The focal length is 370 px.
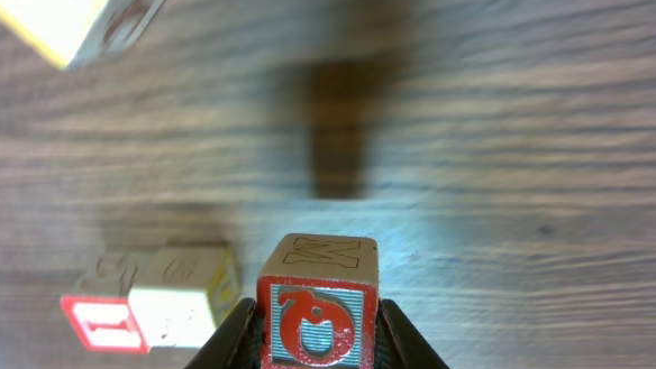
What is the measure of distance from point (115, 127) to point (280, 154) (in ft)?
0.21

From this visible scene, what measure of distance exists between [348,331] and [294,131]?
0.230ft

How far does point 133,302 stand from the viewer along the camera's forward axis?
13.4 cm

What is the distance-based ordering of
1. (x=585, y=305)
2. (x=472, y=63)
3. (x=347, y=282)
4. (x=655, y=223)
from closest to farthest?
(x=347, y=282) → (x=472, y=63) → (x=655, y=223) → (x=585, y=305)

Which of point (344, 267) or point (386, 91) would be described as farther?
point (386, 91)

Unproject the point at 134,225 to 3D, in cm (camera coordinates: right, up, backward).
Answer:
(-8.4, -1.8, -15.5)

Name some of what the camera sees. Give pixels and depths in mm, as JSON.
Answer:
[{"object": "yellow cube", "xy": [56, 19], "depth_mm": 87}, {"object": "block", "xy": [318, 324], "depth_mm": 86}]

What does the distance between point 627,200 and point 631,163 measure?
0.01m

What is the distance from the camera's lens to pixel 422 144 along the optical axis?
127mm

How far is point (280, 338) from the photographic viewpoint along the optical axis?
0.09 meters

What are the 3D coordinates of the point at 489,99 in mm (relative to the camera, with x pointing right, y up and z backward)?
(52, 27, -118)

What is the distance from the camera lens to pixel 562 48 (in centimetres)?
10.9

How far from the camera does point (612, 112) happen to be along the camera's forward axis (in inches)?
4.60

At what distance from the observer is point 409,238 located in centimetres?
14.6

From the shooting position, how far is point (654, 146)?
121 millimetres

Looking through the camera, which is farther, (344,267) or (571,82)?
(571,82)

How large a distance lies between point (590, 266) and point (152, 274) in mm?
172

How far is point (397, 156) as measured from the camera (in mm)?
130
